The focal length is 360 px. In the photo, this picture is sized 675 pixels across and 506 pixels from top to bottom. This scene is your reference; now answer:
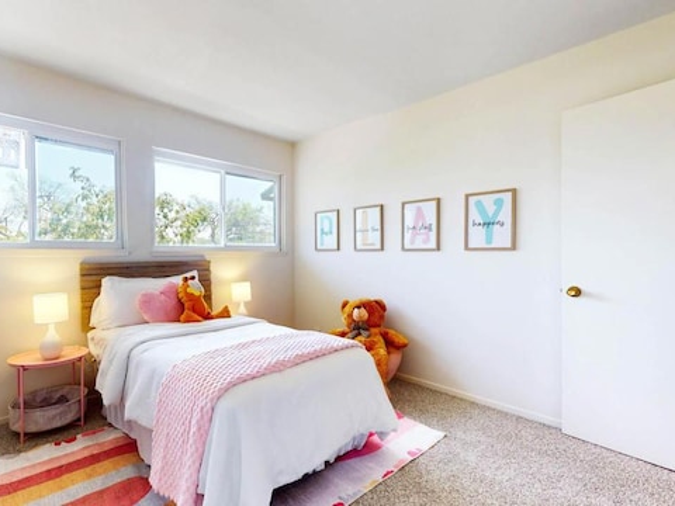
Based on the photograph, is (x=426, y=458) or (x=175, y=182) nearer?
(x=426, y=458)

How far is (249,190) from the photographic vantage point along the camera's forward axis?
3.92 metres

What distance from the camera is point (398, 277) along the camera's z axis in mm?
3367

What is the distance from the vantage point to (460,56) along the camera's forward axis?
2491 millimetres

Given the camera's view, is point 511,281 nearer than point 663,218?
No

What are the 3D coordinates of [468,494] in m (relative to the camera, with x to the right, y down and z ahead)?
(0.62, 1.17, 1.81)

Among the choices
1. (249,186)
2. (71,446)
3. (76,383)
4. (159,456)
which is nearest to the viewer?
(159,456)

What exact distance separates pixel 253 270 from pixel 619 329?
299 centimetres

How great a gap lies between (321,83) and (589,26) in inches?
65.4

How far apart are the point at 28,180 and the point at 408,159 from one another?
301cm

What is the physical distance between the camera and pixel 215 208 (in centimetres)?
358

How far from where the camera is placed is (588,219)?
235 cm

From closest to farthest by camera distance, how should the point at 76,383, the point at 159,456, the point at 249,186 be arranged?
the point at 159,456 → the point at 76,383 → the point at 249,186

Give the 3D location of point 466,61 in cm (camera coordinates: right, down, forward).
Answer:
(86, -131, 255)

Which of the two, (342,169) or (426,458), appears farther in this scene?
(342,169)

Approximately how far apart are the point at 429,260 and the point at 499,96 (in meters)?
1.34

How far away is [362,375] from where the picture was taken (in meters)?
2.01

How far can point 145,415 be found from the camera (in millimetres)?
1748

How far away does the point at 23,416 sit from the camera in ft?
6.46

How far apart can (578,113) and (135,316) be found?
327cm

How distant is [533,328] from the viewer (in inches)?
105

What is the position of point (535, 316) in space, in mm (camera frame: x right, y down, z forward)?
(1350, 446, 2659)

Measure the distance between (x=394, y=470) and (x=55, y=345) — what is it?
2.22 meters
